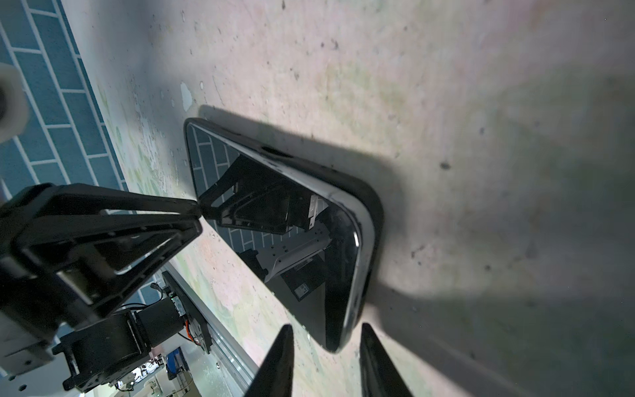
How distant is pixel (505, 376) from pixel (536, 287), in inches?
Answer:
1.3 in
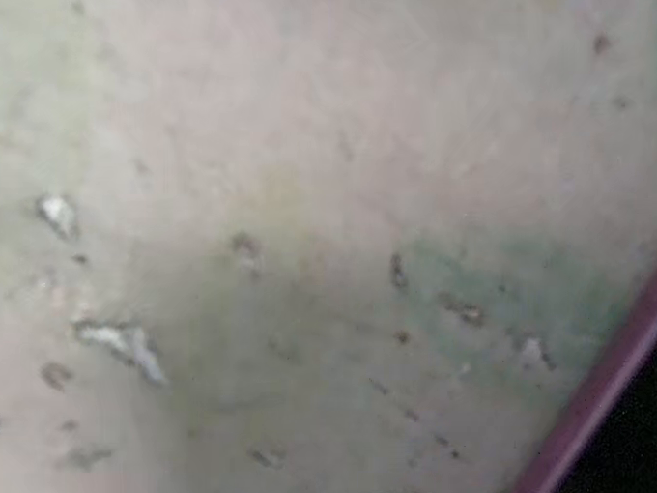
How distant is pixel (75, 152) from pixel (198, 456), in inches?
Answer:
1.4 in
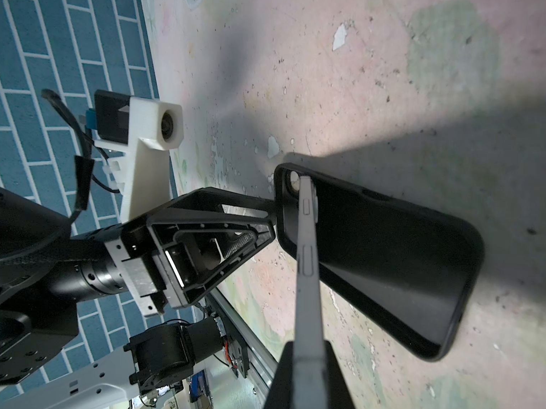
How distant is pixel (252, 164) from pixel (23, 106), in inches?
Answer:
21.6 in
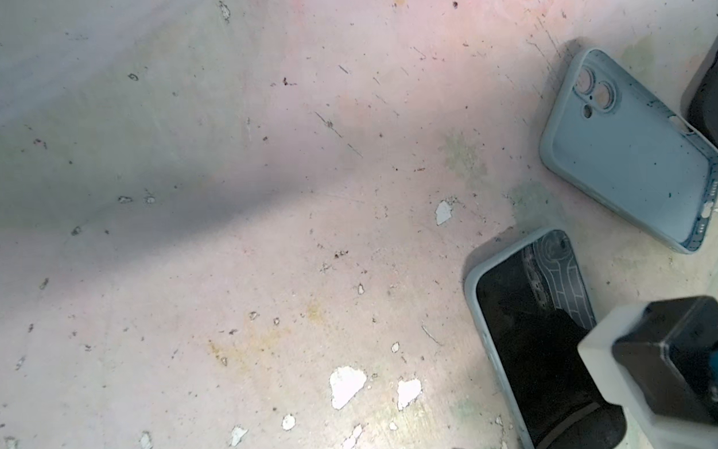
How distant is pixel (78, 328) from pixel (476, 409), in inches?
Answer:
7.8 in
